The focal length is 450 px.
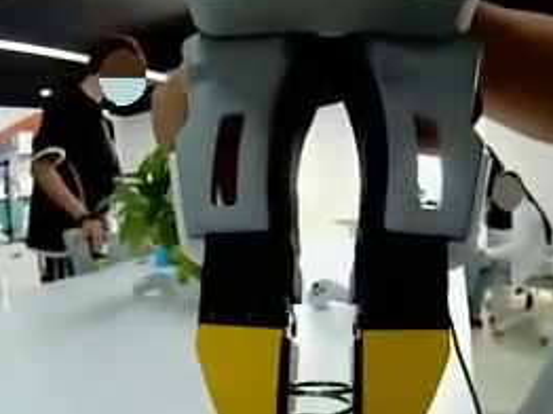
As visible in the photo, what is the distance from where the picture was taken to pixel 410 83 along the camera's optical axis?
0.386ft

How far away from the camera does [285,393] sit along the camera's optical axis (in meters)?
0.10

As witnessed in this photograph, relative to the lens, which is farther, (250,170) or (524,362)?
(524,362)

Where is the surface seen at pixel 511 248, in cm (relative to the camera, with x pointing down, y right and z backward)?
(22.5, 162.0, -279.1)

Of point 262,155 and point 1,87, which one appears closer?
point 262,155

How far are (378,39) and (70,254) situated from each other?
1535mm

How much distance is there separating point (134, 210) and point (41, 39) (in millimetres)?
4169

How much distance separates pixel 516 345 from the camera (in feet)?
9.07

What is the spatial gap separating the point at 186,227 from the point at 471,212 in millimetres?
72

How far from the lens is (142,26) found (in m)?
4.44

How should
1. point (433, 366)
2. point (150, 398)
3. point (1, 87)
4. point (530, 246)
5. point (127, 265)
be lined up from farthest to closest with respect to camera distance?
point (1, 87) → point (530, 246) → point (127, 265) → point (150, 398) → point (433, 366)

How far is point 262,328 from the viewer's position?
0.10m

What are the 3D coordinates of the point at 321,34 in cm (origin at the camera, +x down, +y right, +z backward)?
(-5.2, 1.2, -12.7)

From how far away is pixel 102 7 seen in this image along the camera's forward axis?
12.612 ft

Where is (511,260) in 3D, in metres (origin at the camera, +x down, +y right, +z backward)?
(0.316, 1.633, -2.801)

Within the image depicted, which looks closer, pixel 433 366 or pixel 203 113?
pixel 433 366

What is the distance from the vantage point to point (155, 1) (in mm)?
3957

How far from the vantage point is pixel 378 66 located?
0.397 ft

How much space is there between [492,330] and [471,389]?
3137mm

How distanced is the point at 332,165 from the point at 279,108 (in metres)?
4.96

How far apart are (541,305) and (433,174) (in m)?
4.03

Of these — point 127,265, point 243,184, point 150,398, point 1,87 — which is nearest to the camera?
point 243,184

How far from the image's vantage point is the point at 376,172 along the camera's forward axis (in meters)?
0.11
